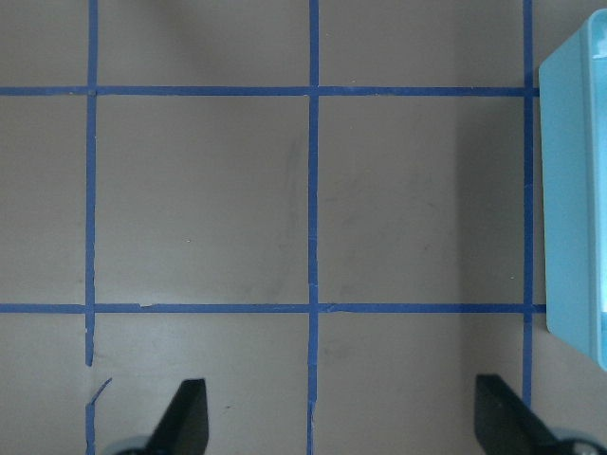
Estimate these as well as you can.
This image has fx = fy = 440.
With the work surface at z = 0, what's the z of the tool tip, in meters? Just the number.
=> 0.328
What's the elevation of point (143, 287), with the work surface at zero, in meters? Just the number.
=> 0.000
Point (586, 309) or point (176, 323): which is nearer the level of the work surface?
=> point (176, 323)
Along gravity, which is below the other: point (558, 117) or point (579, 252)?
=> point (558, 117)
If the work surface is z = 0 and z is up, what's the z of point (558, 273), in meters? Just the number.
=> 0.029
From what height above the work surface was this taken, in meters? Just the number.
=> 0.487
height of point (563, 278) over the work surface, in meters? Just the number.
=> 0.038
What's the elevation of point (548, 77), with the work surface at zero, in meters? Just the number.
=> 0.023
